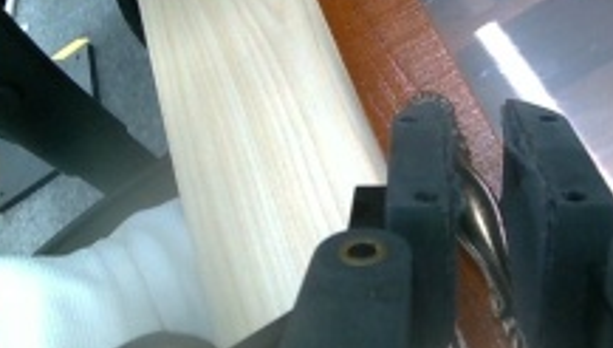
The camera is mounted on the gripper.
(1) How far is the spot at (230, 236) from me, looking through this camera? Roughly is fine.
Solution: 25cm.
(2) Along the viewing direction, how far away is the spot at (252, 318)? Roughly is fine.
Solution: The depth is 23cm.
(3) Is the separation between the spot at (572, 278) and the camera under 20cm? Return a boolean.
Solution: True
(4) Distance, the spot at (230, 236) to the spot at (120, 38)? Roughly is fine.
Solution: Approximately 167cm.
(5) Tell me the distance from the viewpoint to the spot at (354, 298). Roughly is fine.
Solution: Roughly 7cm from the viewpoint.
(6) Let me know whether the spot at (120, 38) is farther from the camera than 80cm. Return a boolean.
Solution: True
